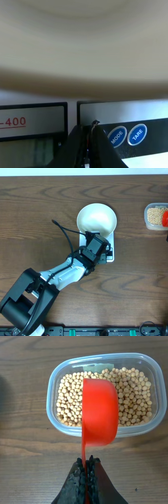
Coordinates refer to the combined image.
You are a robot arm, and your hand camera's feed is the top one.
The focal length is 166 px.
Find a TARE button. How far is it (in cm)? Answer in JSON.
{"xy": [138, 134], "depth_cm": 10.6}
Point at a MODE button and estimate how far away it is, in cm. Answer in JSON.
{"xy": [116, 135], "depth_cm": 10.3}
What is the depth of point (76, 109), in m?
0.096
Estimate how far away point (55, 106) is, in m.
0.093
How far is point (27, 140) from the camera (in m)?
0.090
